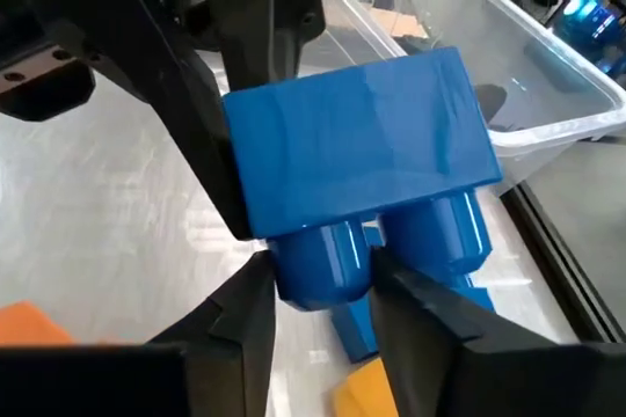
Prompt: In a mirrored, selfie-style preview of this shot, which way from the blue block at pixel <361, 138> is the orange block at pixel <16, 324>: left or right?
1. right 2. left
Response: 1

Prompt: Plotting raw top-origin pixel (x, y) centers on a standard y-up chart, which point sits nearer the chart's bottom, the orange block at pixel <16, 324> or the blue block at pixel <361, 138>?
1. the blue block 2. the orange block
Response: 1

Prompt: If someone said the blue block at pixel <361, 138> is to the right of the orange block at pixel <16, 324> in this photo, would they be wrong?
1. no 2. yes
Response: 1

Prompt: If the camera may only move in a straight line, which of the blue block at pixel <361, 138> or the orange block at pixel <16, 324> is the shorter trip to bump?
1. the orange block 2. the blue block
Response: 2

